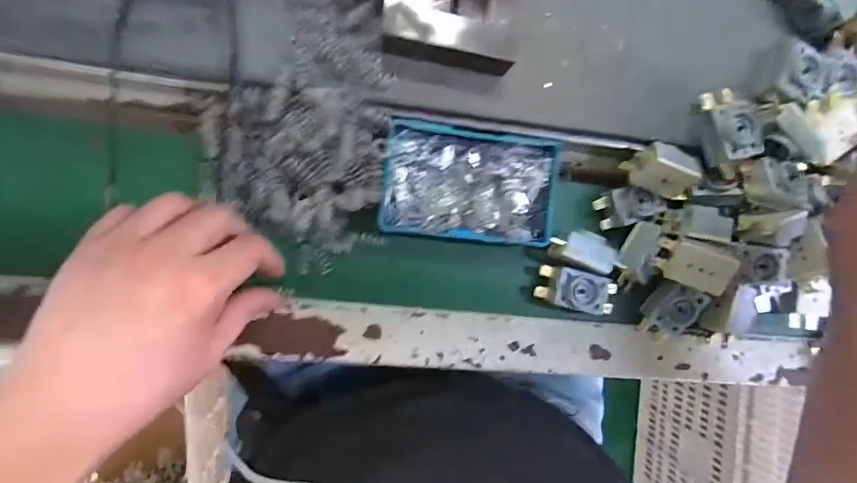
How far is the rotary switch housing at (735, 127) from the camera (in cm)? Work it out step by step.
Opposite edges: (722, 89), (738, 161)
Actual size ≈ 4.9 cm
Apparent size = sqrt((738 - 722)^2 + (161 - 89)^2) = 74 px
Focal length ≈ 470 px
Distance = focal length * actual size / apparent size = 470 * 4.9 / 74 = 31.1 cm
